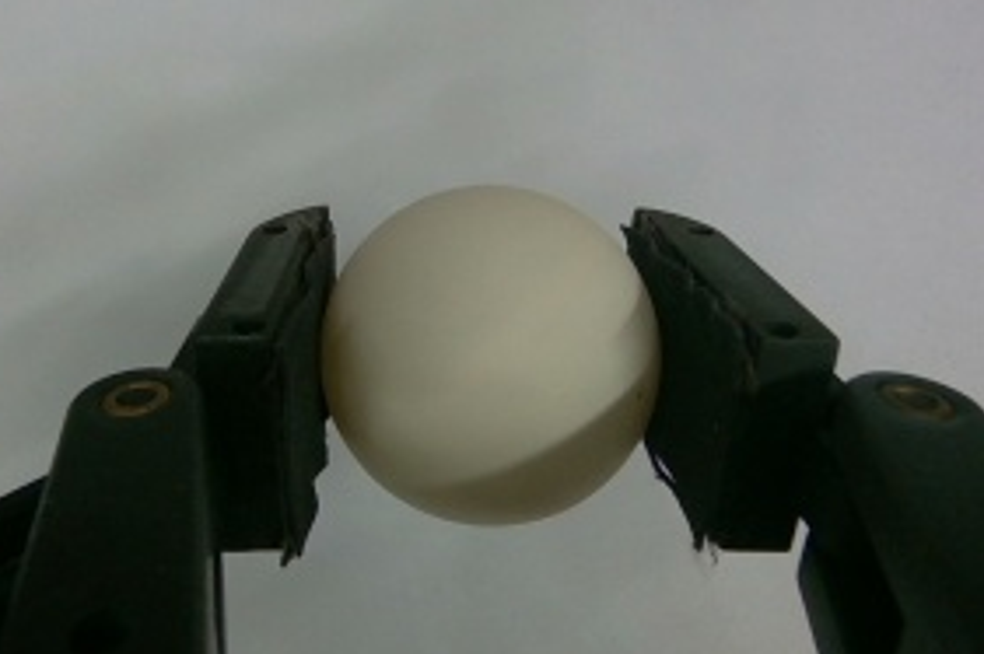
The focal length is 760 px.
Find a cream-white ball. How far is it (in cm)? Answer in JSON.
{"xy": [492, 358], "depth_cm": 8.2}
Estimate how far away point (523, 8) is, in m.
0.205
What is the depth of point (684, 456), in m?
0.080
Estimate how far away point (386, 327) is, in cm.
8.6
